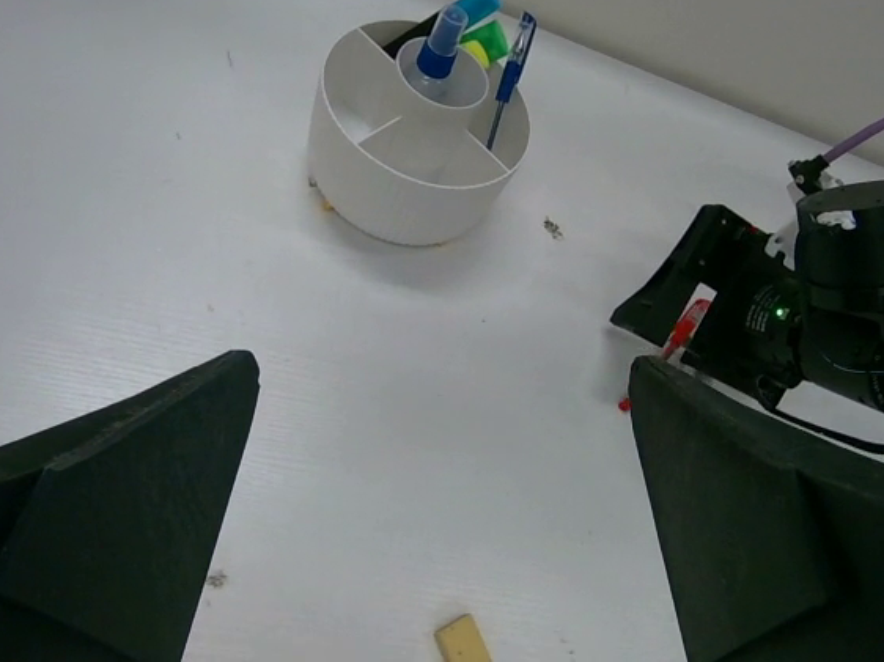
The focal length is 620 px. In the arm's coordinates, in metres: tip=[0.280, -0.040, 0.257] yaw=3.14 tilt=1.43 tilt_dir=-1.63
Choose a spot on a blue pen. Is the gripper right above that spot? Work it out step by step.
Blue pen: at (526, 29)
Where the gripper would land: (299, 530)
Gap right in the image ≈ 0.094 m
Gap up in the image ≈ 0.319 m
Image right, in the arm's axes = (cos(yaw), sin(yaw)) = (cos(3.14), sin(3.14)) = (-1.000, 0.002)
Image up, in the arm's axes = (-sin(yaw), cos(yaw)) = (-0.002, -1.000)
Move = gap right × image right + gap up × image up = 0.094 × (-1.000, 0.002) + 0.319 × (-0.002, -1.000) = (-0.095, -0.319) m
Goal = tip + move = (0.280, -0.040) + (-0.095, -0.319) = (0.185, -0.359) m
Distance to move = √((-0.095)² + (-0.319)²) = 0.333 m
Lined up (within 0.02 m)? 0.333 ≥ 0.02, so no
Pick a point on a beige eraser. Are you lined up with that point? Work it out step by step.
Beige eraser: at (460, 639)
Where the gripper would land: (299, 530)
Gap right in the image ≈ 0.094 m
Gap up in the image ≈ -0.054 m
Image right, in the arm's axes = (cos(yaw), sin(yaw)) = (cos(3.14), sin(3.14)) = (-1.000, 0.002)
Image up, in the arm's axes = (-sin(yaw), cos(yaw)) = (-0.002, -1.000)
Move = gap right × image right + gap up × image up = 0.094 × (-1.000, 0.002) + (-0.054) × (-0.002, -1.000) = (-0.094, 0.054) m
Goal = tip + move = (0.280, -0.040) + (-0.094, 0.054) = (0.186, 0.014) m
Distance to move = √((-0.094)² + 0.054²) = 0.108 m
Lined up (within 0.02 m)? 0.108 ≥ 0.02, so no
